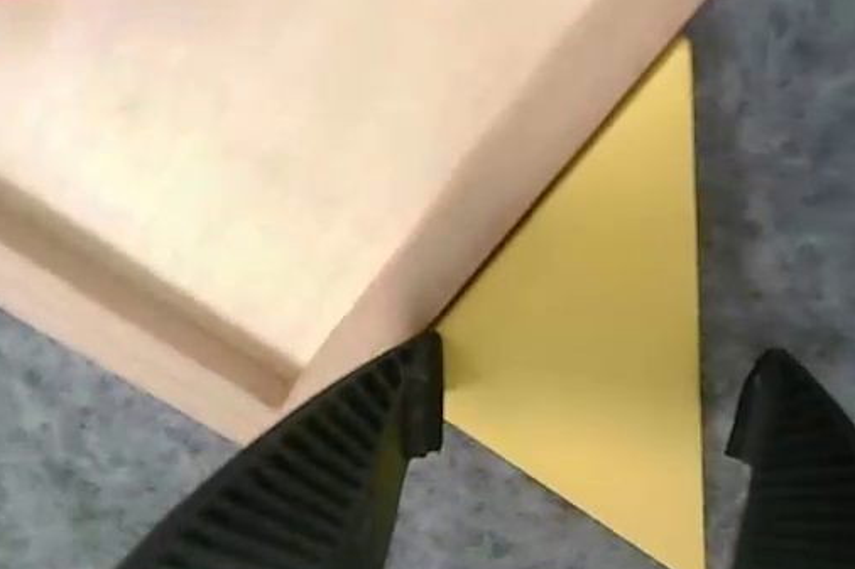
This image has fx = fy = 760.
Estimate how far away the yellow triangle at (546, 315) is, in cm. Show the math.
Physical span ≈ 4.0 cm
Edges: (443, 318), (698, 311)
Span in pixels = sqrt((698 - 443)^2 + (318 - 311)^2) = 255 px
Distance from the camera = focal length * physical span / span in pixels = 760 * 4.0 / 255 = 11.9 cm
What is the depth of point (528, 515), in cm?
14.1
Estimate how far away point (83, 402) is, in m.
0.13
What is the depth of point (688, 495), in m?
0.13
